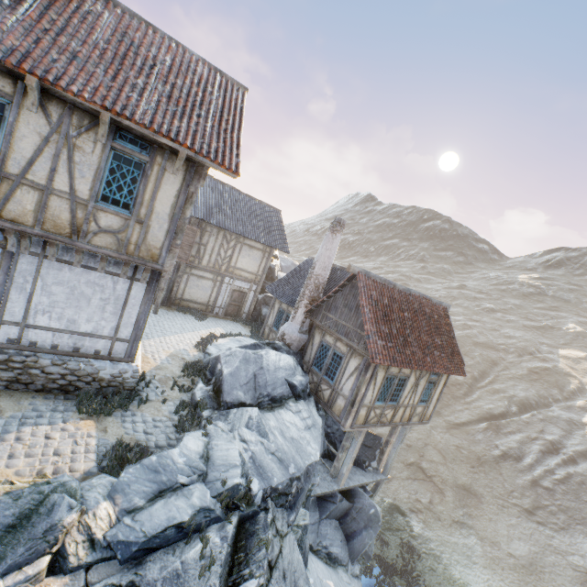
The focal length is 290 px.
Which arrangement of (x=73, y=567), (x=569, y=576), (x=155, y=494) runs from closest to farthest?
(x=73, y=567) → (x=155, y=494) → (x=569, y=576)

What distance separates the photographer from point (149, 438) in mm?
7398

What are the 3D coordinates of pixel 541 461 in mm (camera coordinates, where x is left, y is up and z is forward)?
(-22691, -15393, 26844)

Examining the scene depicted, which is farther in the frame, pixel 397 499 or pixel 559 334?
pixel 559 334

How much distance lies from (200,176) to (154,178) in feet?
3.67

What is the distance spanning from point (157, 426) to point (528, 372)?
47.9 meters

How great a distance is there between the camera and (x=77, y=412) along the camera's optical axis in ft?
24.2

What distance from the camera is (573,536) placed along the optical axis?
21.5 metres

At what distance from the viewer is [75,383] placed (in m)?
7.91

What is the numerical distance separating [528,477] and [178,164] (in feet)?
116

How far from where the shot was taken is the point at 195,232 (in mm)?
17688

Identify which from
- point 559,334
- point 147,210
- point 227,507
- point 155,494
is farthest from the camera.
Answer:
point 559,334

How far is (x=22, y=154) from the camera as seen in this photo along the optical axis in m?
6.02

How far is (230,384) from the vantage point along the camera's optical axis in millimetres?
9984

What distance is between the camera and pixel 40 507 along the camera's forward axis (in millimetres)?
4594

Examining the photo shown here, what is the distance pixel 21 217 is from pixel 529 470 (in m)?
37.7

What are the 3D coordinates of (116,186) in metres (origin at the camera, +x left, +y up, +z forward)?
(4.13, 2.50, 6.87)

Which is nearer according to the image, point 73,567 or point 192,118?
point 73,567

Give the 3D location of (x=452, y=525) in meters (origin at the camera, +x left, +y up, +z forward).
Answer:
(-11.66, -16.96, 21.50)

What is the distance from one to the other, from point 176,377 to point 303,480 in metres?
5.61

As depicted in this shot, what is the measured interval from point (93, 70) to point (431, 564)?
2817 cm

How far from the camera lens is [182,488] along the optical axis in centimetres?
612

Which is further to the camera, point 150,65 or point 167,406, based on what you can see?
point 167,406
